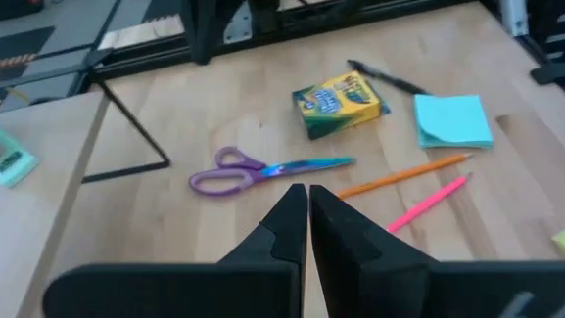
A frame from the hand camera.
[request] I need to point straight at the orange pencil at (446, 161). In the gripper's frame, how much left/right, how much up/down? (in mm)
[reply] The sideways and vertical offset from the gripper's axis to the orange pencil at (446, 161) is 179 millimeters to the right and 86 millimeters down.
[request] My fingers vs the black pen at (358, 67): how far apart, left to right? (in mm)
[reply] Measured left/right from the fingertips, the black pen at (358, 67) sits 111 millimeters to the right.
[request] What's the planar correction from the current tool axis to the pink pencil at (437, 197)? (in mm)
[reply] The in-plane displacement from the gripper axis to the pink pencil at (437, 197) amounts to 158 millimeters to the right and 113 millimeters down.
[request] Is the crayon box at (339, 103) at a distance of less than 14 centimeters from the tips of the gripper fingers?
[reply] No
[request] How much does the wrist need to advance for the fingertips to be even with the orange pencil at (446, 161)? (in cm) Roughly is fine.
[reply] The remaining forward travel before the fingers are even with the orange pencil at (446, 161) is 24 centimeters.
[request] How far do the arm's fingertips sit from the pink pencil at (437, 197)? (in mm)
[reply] The Euclidean distance from the gripper fingertips to the pink pencil at (437, 197) is 281 millimeters.
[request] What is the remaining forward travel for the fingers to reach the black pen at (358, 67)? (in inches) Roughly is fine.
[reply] The axial distance from the jaws to the black pen at (358, 67) is 16 inches.
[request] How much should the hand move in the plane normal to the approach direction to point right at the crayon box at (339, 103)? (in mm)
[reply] The in-plane displacement from the gripper axis to the crayon box at (339, 103) amounts to 67 millimeters to the right and 35 millimeters down.
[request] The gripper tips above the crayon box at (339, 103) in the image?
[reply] No.
